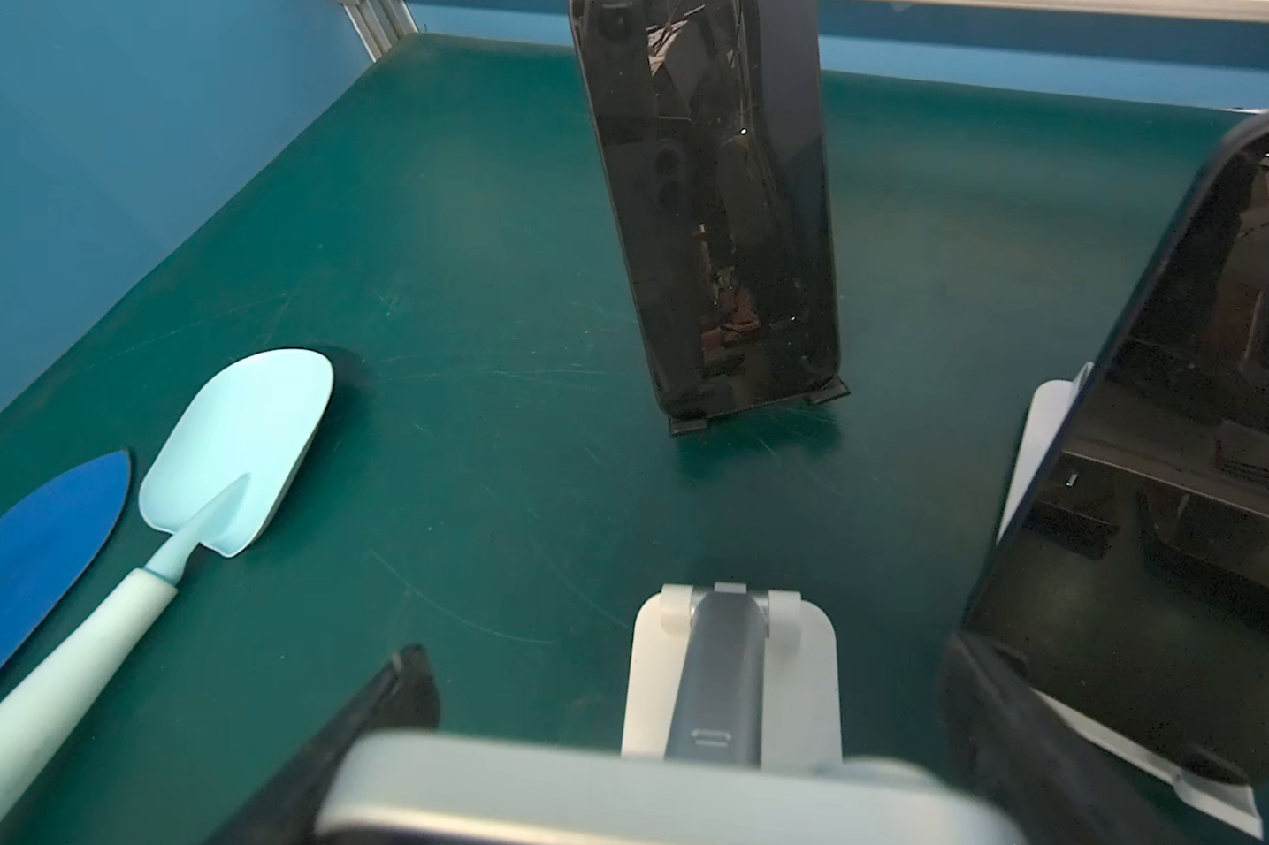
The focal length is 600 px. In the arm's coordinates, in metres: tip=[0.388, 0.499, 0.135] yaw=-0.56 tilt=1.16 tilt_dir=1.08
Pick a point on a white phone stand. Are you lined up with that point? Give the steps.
White phone stand: pixel (650, 673)
Where the gripper would land, going straight down: (701, 727)
Error right in the image ≈ -0.020 m
Error up in the image ≈ 0.019 m
Image right, in the arm's axes = (cos(yaw), sin(yaw)) = (cos(-0.56), sin(-0.56)) = (0.847, -0.531)
Image up, in the arm's axes = (-sin(yaw), cos(yaw)) = (0.531, 0.847)
Move = error right × image right + error up × image up = -0.020 × (0.847, -0.531) + 0.019 × (0.531, 0.847) = (-0.007, 0.027) m
Target = tip + move = (0.388, 0.499) + (-0.007, 0.027) = (0.381, 0.526) m
Length of the move = √((-0.007)² + 0.027²) = 0.028 m
Lined up (within 0.02 m)? 0.028 ≥ 0.02, so no
